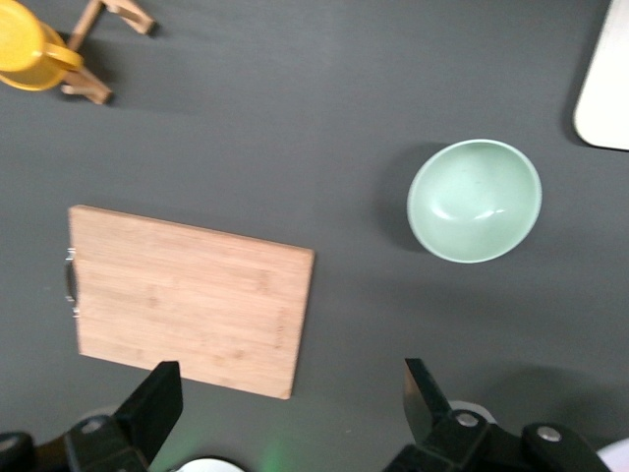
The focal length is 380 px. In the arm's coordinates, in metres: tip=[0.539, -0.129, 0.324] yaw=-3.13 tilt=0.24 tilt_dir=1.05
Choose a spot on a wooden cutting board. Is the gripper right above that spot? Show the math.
Wooden cutting board: pixel (210, 300)
Where the gripper would land: (341, 212)
Offset right in the image ≈ -0.178 m
Offset up in the image ≈ -0.123 m
Image right, in the arm's axes = (cos(yaw), sin(yaw)) = (cos(-3.13), sin(-3.13)) = (-1.000, -0.012)
Image up, in the arm's axes = (-sin(yaw), cos(yaw)) = (0.012, -1.000)
Move = offset right × image right + offset up × image up = -0.178 × (-1.000, -0.012) + (-0.123) × (0.012, -1.000) = (0.177, 0.125) m
New position = tip + move = (0.539, -0.129) + (0.177, 0.125) = (0.716, -0.004) m
Length of the move = √(0.177² + 0.125²) = 0.217 m
Lined up (within 0.02 m)? 0.217 ≥ 0.02, so no
